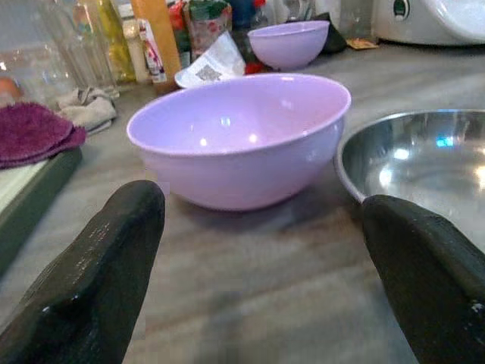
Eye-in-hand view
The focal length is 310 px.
The distance separating the lilac bowl at [243, 139] and the spot at pixel [125, 78] is roughly 45.3 cm.
In the depth comparison of the lilac bowl at [243, 139] and the spot at pixel [230, 284], the closer one is the spot at pixel [230, 284].
The range from the camera to the spot at pixel [465, 136] is 21.1 cm.
The segment joining the spot at pixel [199, 96] and the spot at pixel [22, 269] has a length of 17.3 cm.
